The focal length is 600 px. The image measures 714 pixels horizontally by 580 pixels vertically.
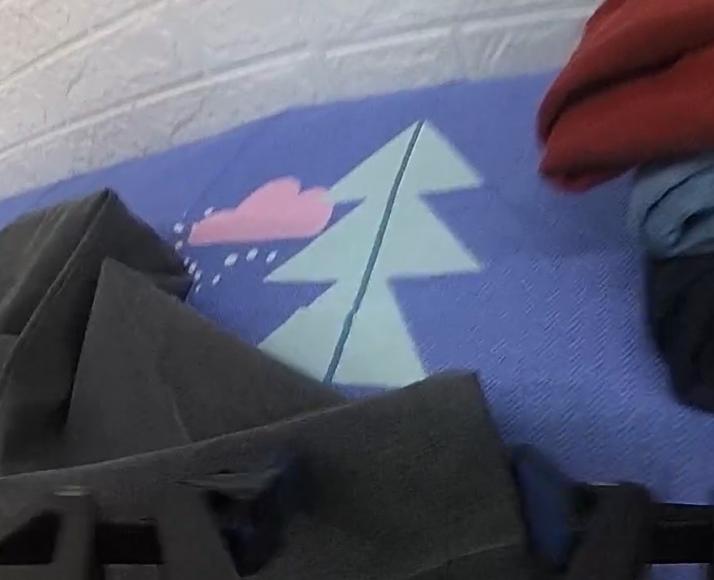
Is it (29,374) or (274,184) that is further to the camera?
(274,184)

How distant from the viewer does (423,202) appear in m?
0.259

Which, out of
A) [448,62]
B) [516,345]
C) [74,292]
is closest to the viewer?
[516,345]

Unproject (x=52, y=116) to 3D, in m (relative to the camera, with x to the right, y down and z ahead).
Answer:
(-0.307, -0.173, 0.534)

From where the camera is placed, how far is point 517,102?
0.934ft

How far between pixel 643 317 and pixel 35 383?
0.211 m

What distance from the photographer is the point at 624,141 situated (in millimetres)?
134

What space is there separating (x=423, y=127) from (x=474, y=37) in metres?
0.097

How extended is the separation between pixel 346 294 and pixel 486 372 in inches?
2.91

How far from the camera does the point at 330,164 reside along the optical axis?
0.311m

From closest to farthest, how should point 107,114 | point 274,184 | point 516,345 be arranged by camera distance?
point 516,345
point 274,184
point 107,114

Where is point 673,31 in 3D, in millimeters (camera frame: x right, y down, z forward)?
(76, -64, 123)

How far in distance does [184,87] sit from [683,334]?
0.425 meters

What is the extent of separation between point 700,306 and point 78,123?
1.828ft

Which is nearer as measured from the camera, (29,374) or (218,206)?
(29,374)

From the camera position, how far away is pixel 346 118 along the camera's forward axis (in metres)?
0.345

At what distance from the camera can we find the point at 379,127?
32.0 centimetres

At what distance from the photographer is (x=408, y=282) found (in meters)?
0.230

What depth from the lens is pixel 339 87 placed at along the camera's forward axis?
0.412m

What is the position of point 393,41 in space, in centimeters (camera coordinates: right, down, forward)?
(2.2, -16.2, 37.2)

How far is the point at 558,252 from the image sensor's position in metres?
0.207

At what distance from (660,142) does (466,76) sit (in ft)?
0.882

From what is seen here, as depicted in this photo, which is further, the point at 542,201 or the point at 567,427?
the point at 542,201
